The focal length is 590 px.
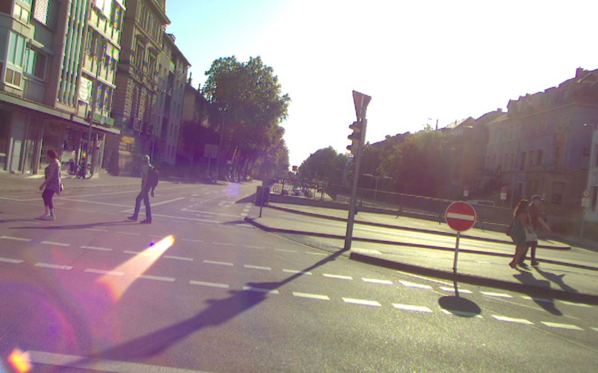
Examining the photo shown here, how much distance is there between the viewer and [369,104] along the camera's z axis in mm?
15505

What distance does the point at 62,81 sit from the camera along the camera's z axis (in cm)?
3298

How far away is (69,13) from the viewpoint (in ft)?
107

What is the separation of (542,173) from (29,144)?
50657 mm

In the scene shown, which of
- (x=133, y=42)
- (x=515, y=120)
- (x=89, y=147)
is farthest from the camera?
(x=515, y=120)

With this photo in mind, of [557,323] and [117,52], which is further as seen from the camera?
[117,52]

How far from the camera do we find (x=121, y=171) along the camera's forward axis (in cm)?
4922

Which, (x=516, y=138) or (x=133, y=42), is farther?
(x=516, y=138)

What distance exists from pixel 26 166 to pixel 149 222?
18.9 m

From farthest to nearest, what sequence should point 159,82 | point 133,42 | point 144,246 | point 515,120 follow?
point 515,120 → point 159,82 → point 133,42 → point 144,246

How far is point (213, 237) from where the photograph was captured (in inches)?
541

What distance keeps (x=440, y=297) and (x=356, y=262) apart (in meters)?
3.36

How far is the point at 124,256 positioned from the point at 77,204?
10945 millimetres

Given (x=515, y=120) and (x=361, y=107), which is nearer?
(x=361, y=107)

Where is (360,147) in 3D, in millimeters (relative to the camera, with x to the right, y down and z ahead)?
(1516, -964, 15062)

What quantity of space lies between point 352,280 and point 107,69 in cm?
3679

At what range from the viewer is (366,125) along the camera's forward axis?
1475 centimetres

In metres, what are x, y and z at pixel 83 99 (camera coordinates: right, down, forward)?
(-14.15, -5.50, 37.34)

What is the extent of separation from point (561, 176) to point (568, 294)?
55087 mm

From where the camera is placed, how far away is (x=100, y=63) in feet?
132

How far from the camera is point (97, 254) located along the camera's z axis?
9.11 meters

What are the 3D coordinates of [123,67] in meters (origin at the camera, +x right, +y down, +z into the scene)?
(-15.02, -9.75, 48.67)

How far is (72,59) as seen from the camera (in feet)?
111
